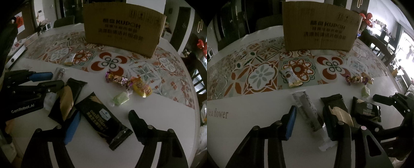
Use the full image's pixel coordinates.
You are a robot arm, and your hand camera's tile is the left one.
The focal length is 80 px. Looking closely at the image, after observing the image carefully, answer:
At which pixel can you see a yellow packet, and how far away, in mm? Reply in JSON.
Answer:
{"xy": [142, 88], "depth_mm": 126}

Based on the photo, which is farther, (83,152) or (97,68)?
(97,68)

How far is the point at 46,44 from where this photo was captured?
0.296 m

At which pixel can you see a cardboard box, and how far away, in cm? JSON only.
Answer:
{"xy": [123, 29], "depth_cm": 16.7}

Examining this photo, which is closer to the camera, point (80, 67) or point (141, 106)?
point (141, 106)

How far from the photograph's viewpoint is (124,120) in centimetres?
11.4

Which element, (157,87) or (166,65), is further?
(166,65)

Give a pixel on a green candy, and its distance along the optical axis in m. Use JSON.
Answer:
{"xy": [120, 100], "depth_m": 0.123}

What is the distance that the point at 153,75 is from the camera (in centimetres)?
16.8

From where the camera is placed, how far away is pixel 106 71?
0.170 m

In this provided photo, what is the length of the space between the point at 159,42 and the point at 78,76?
18.81 inches

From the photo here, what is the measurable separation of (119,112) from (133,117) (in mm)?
32

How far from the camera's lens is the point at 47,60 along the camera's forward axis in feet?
0.676

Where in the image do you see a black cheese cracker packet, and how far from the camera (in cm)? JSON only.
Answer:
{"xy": [103, 120], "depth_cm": 10.5}

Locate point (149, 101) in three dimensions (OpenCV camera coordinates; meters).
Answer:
(0.082, 0.023, 0.132)

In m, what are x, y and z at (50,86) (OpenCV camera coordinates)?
(-0.086, -0.004, 0.106)

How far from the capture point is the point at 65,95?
12.2cm

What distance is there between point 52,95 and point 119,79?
0.123 m

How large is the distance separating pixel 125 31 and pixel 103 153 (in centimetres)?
26.7

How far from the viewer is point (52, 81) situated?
111mm

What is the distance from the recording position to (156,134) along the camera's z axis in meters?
0.056
